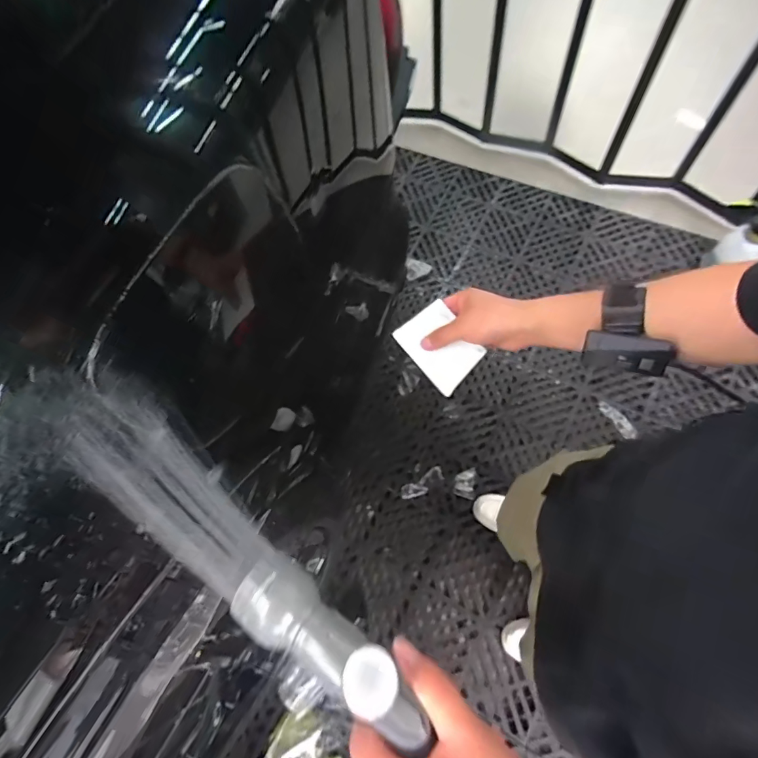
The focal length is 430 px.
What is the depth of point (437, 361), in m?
0.535
